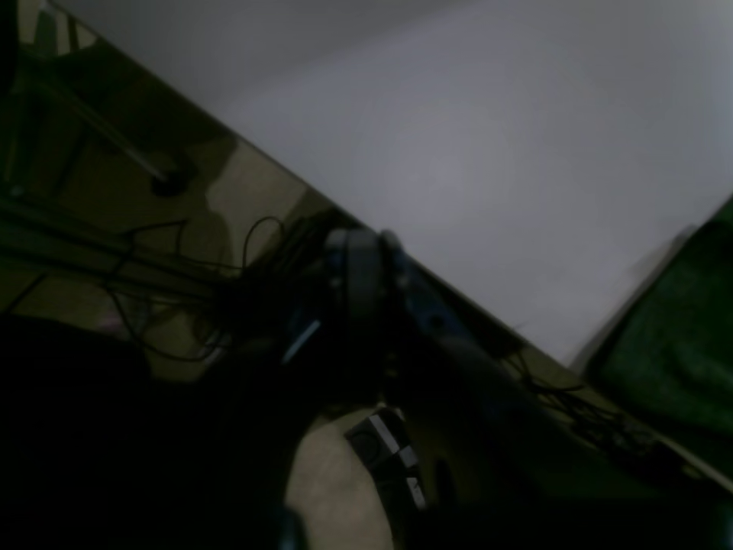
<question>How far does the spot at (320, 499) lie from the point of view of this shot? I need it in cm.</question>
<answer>roughly 93.2 cm</answer>
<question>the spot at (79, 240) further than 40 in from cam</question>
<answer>no</answer>
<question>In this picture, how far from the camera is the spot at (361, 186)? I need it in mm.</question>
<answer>roughly 251 mm</answer>
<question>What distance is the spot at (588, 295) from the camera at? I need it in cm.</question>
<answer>roughly 22.6 cm</answer>
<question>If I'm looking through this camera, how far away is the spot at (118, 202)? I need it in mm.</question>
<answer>roughly 1122 mm</answer>
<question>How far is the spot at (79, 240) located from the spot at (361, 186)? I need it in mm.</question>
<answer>roughly 354 mm</answer>
